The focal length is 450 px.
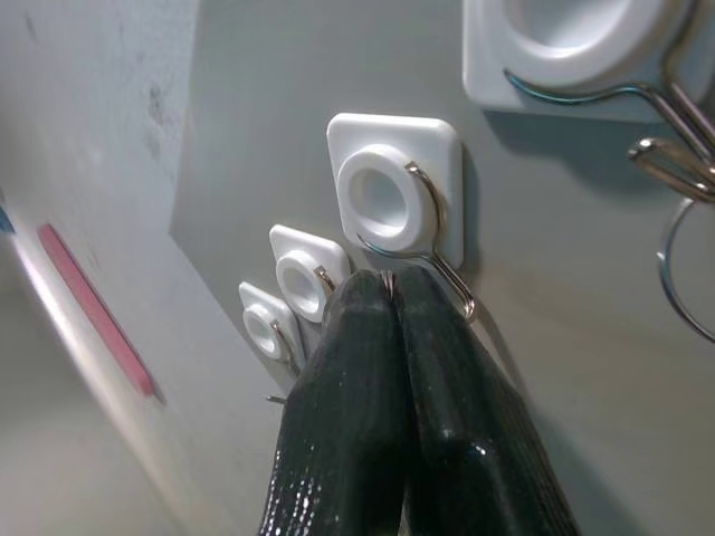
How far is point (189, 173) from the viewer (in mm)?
228

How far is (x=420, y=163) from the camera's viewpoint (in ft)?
0.362

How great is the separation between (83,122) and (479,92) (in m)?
0.323

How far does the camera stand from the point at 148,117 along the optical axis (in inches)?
9.33

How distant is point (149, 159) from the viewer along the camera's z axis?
260mm

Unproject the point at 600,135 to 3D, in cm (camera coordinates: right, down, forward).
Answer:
(4.4, -2.3, 8.1)

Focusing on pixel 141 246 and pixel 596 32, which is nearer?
pixel 596 32

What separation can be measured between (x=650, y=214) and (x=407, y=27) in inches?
2.50

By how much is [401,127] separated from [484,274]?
0.043m

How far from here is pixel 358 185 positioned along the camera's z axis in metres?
0.124

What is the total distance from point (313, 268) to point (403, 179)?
6.4 cm

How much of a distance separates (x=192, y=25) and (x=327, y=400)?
163mm

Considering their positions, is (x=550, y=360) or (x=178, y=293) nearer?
(x=550, y=360)

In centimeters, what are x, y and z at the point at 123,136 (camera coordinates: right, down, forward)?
(-14.1, -7.7, 27.4)

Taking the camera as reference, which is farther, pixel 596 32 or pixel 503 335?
pixel 503 335

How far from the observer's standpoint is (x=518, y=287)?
0.112 metres

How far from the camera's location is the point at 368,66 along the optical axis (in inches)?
4.46

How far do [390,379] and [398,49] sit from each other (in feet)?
0.254

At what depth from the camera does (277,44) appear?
137 mm

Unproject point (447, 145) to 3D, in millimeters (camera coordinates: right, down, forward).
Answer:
(21, -27, 103)

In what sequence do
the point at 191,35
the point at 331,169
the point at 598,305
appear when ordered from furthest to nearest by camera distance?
the point at 191,35 → the point at 331,169 → the point at 598,305

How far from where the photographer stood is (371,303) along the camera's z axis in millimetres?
78

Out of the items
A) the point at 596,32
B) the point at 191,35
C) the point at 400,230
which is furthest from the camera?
the point at 191,35
